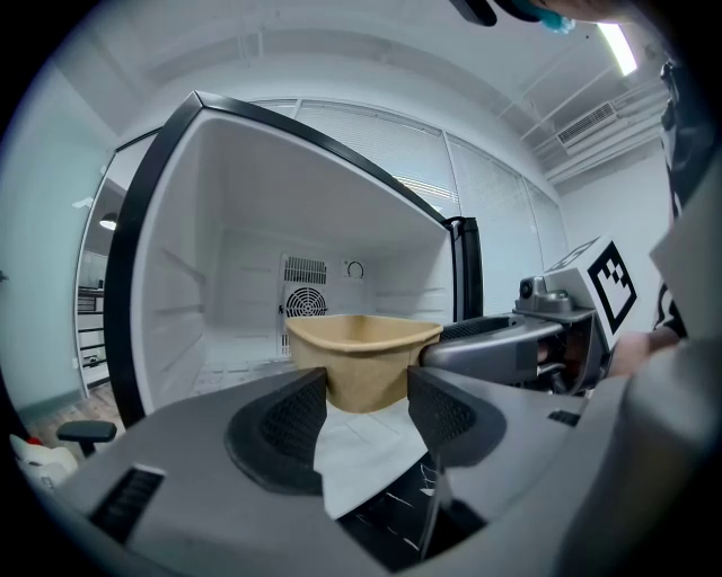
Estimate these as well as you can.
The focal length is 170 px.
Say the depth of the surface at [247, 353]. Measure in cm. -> Approximately 25.0 cm.
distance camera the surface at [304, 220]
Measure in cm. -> Approximately 24.7 cm.
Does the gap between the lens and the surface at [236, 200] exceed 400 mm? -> No.
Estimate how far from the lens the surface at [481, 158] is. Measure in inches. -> Approximately 42.7 in.
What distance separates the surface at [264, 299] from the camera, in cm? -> Approximately 27.7 cm.
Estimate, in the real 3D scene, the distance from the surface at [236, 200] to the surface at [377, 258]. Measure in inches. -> Approximately 12.5 in.
